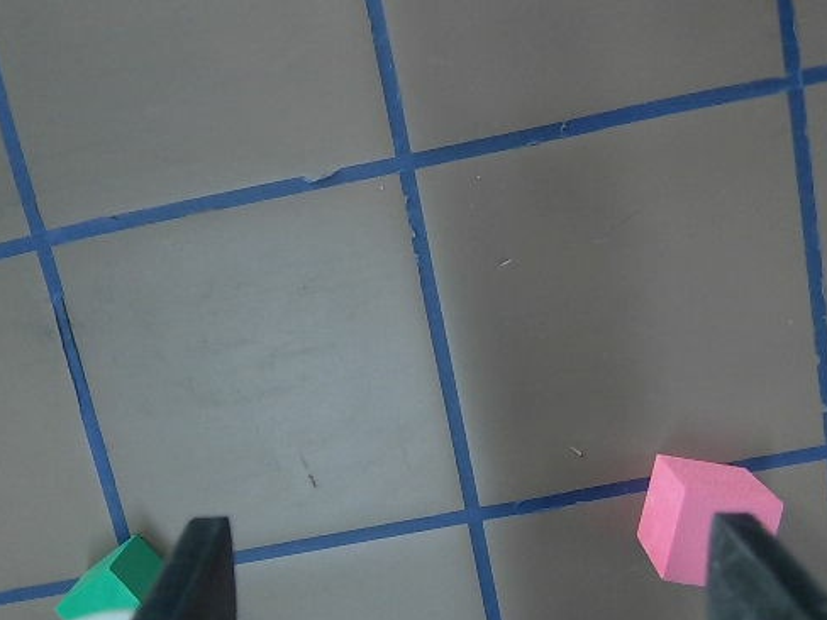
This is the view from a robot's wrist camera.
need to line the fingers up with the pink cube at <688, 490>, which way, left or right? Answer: Hmm, right.
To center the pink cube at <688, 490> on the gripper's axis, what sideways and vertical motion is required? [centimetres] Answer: Shift 14.1 cm right and 11.1 cm down.
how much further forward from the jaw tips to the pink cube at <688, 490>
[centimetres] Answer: About 28.7 cm, forward only.
